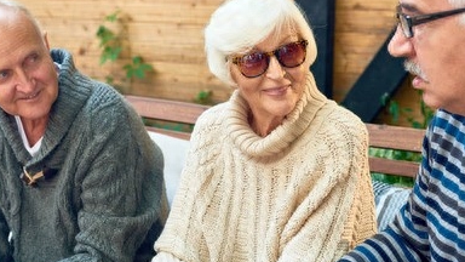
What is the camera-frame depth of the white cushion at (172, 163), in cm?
302.9
